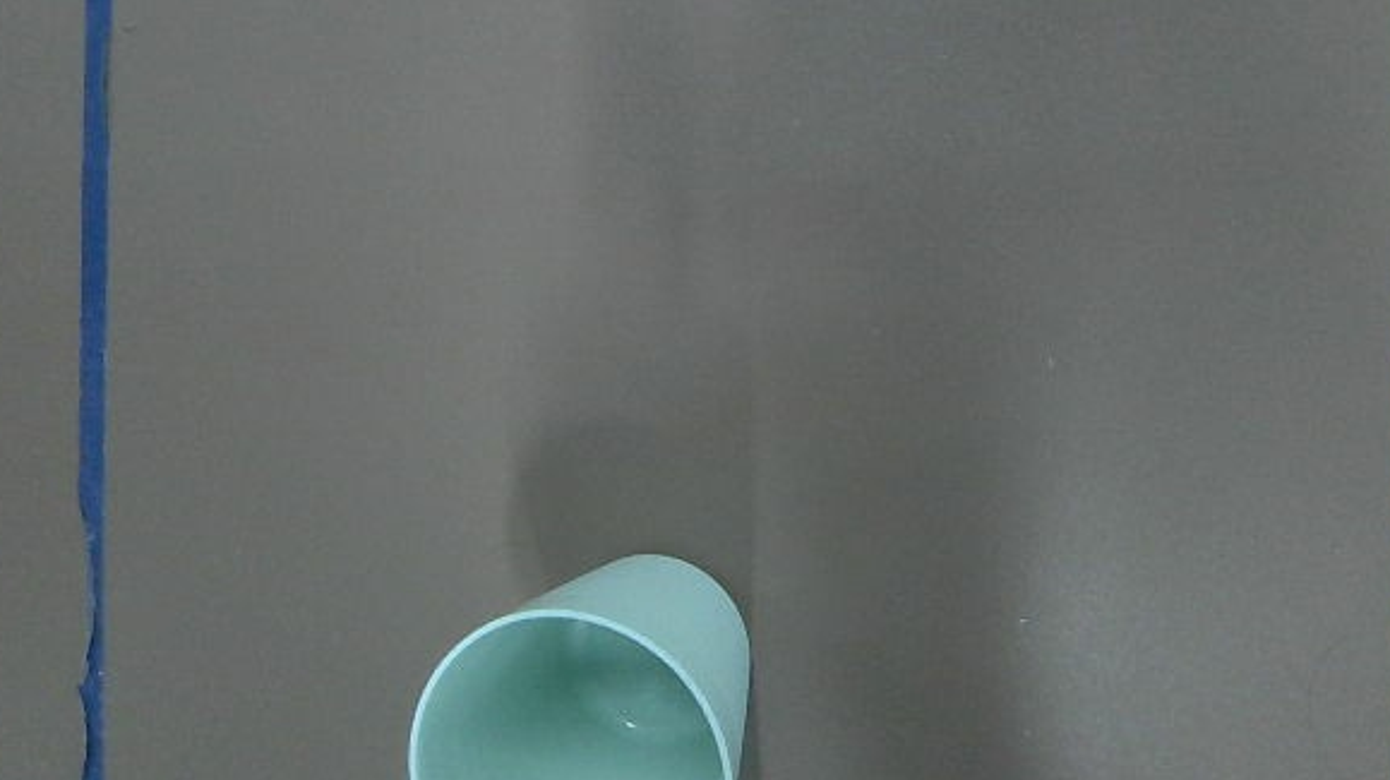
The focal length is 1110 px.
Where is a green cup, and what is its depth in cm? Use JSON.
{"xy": [596, 704], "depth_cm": 33.3}
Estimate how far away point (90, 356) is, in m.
0.37
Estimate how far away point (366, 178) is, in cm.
35.1
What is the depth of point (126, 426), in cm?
36.6
